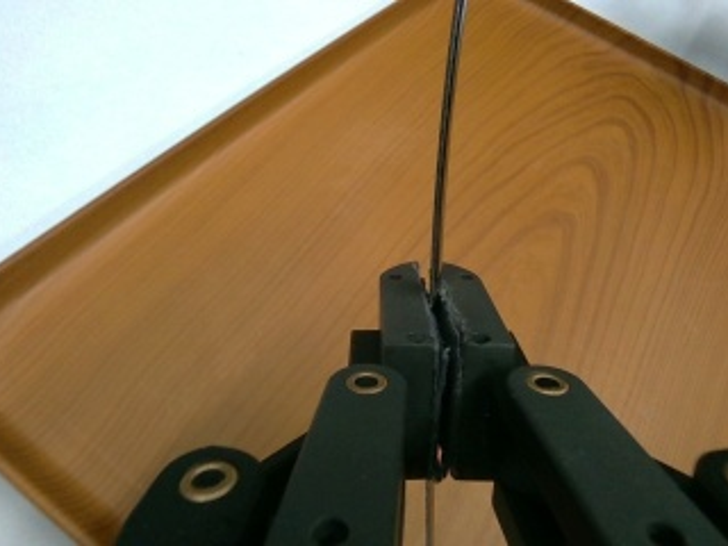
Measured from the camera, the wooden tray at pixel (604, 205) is 23.7 cm away.
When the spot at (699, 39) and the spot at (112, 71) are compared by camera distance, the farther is the spot at (699, 39).
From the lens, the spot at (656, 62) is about 31.4 cm away.
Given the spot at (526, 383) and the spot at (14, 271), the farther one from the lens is the spot at (14, 271).
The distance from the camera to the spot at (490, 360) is 7.9 cm.
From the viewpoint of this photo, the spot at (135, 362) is 16.3 cm away.
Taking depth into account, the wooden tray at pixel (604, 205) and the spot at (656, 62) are 14.9 cm apart.
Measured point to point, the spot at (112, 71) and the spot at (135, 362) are 15.5 cm apart.
